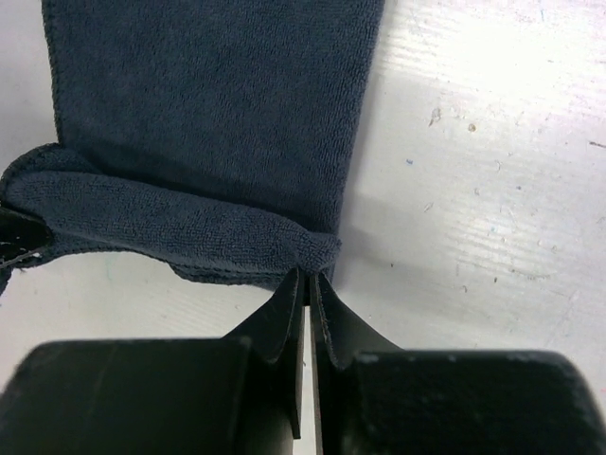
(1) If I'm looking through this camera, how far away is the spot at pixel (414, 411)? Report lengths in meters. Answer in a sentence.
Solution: The z-distance from the camera to the spot at pixel (414, 411) is 0.030 meters.
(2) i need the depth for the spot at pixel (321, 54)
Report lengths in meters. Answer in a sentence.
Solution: The spot at pixel (321, 54) has a depth from the camera of 0.145 meters.
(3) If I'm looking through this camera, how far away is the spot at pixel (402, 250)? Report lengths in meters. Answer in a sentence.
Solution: Seen from the camera, the spot at pixel (402, 250) lies at a depth of 0.172 meters.
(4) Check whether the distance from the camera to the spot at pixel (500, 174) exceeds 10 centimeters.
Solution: yes
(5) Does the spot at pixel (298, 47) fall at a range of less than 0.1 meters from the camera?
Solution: no
